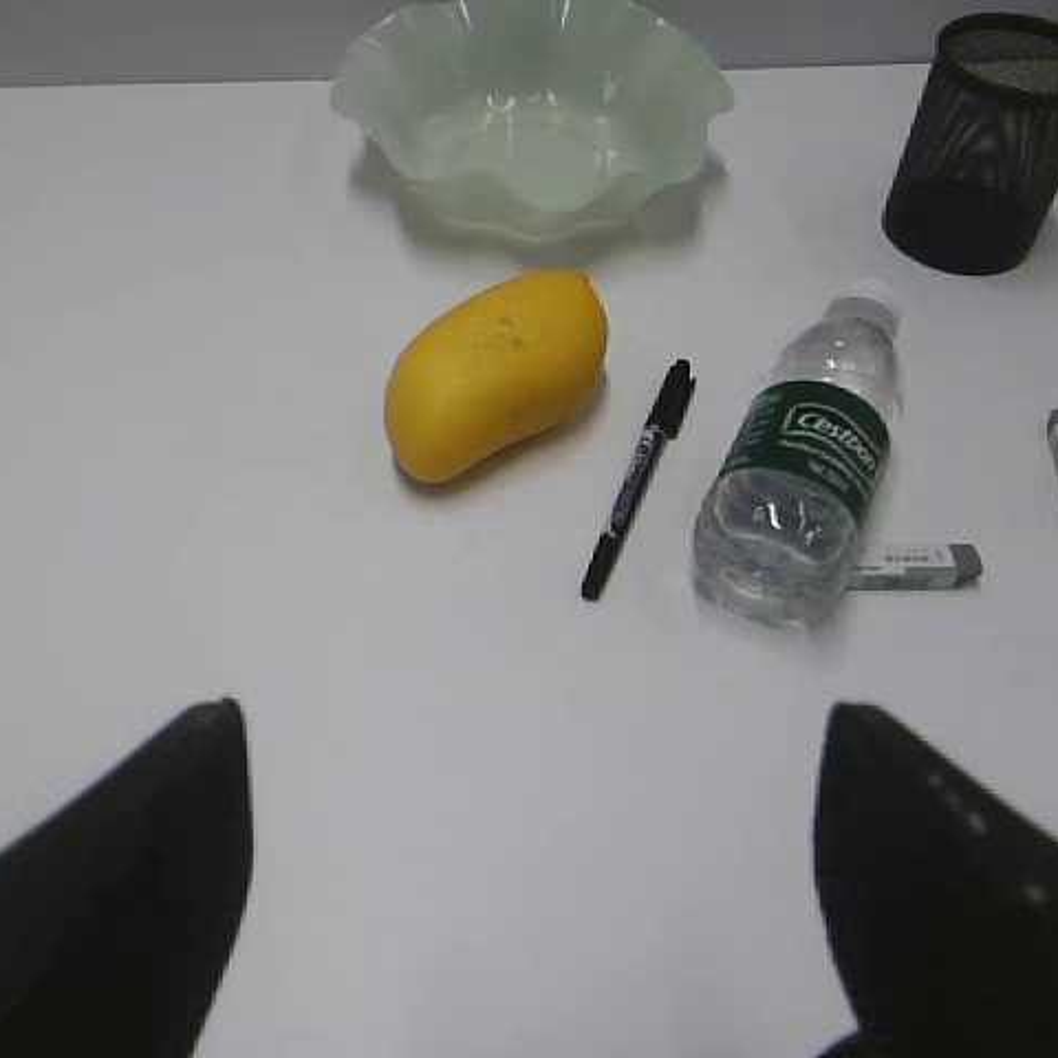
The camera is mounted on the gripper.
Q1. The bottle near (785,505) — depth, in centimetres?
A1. ~39.2 centimetres

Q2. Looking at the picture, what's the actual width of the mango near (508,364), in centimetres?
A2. ~6.3 centimetres

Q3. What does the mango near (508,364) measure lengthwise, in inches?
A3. ~4.2 inches

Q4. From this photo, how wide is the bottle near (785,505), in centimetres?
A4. ~5.4 centimetres

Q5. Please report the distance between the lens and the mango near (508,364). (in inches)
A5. ~17.3 inches

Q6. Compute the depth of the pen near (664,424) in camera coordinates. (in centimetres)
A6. ~47.8 centimetres

